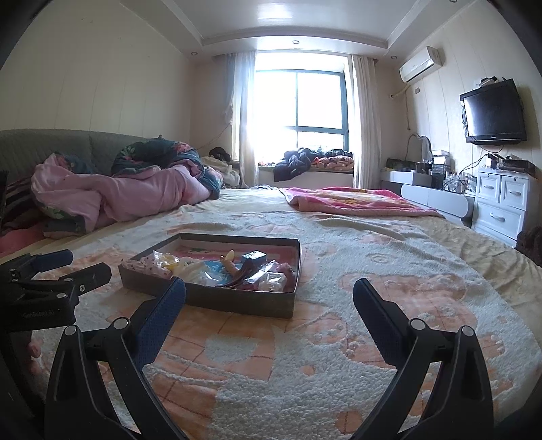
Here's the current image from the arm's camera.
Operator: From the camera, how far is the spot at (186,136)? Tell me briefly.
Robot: Around 2.81 meters.
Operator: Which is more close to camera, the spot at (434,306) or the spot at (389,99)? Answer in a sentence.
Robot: That would be the spot at (434,306).
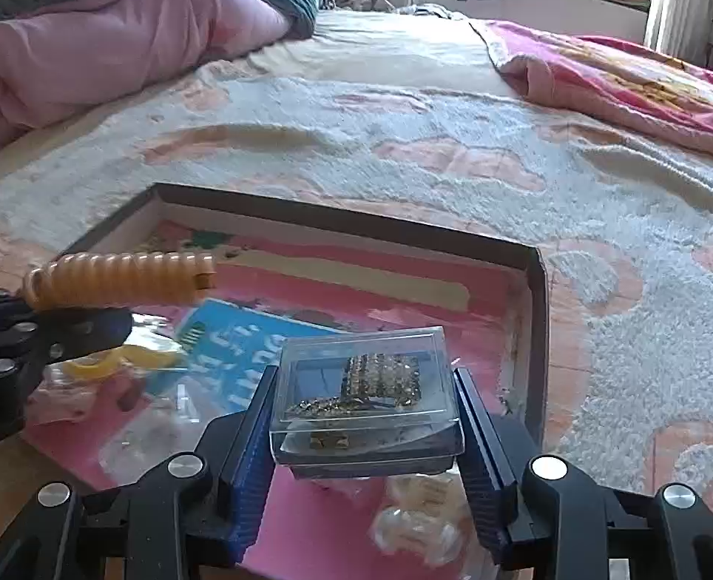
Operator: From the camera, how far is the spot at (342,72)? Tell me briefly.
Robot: Around 0.74 meters.
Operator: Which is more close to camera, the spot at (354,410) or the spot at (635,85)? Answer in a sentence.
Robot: That would be the spot at (354,410).
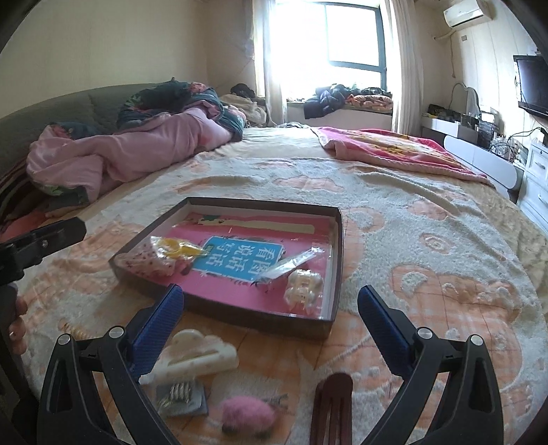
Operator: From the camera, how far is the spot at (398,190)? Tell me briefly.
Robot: Around 0.50 meters.
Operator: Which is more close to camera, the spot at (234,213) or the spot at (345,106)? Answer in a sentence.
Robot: That would be the spot at (234,213).
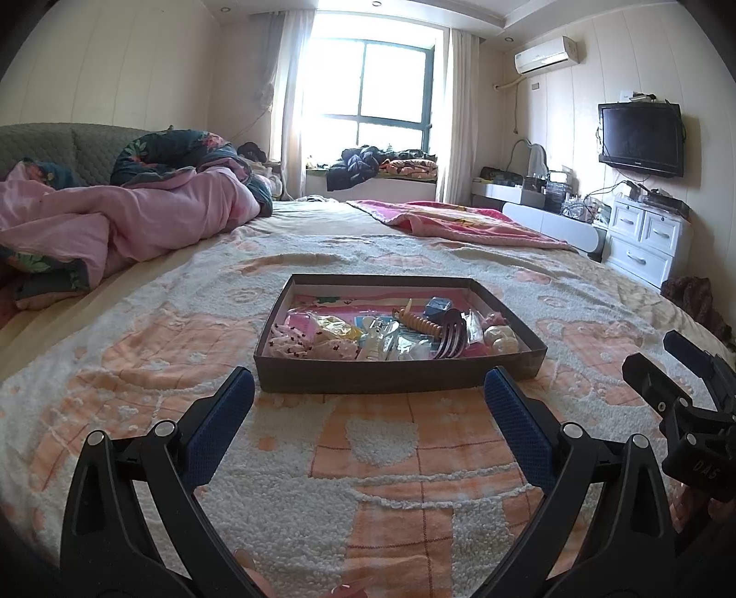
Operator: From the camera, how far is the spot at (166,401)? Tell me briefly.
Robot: Around 0.20 meters.
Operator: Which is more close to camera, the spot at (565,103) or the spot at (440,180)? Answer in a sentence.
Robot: That would be the spot at (565,103).
